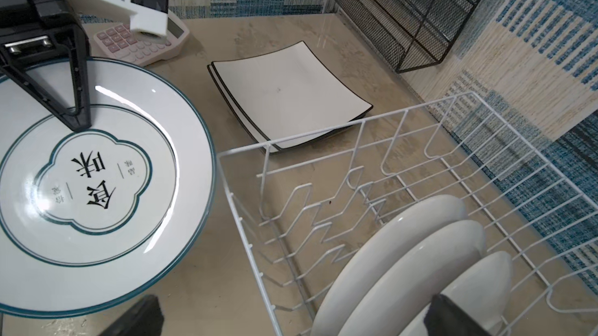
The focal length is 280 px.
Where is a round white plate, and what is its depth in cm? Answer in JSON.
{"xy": [58, 217], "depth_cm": 22.4}
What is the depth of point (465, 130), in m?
0.58
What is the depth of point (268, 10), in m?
0.79
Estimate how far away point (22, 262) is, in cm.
20.3
